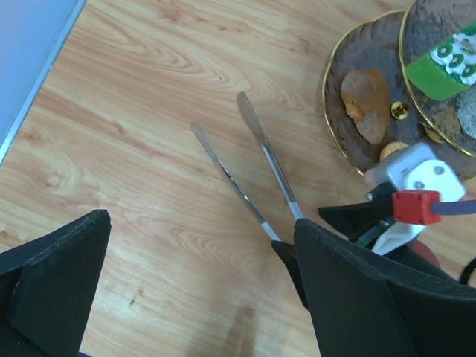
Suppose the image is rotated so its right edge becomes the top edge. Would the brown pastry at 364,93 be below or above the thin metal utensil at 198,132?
Above.
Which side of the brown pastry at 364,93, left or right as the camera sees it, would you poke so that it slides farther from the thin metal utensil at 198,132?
Left.
